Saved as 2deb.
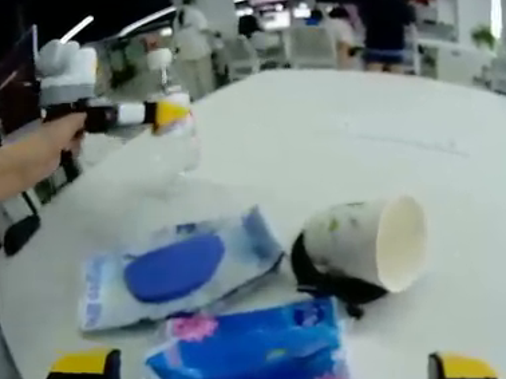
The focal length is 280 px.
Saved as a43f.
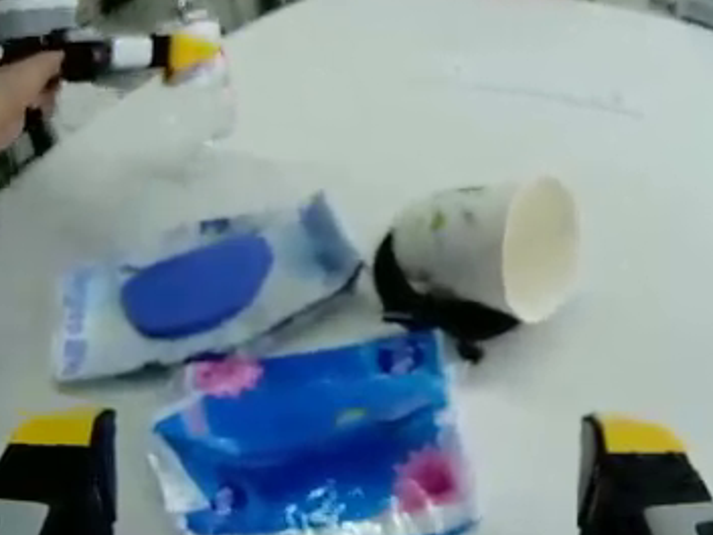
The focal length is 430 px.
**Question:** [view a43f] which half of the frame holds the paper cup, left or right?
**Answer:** right

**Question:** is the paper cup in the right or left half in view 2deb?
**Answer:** right

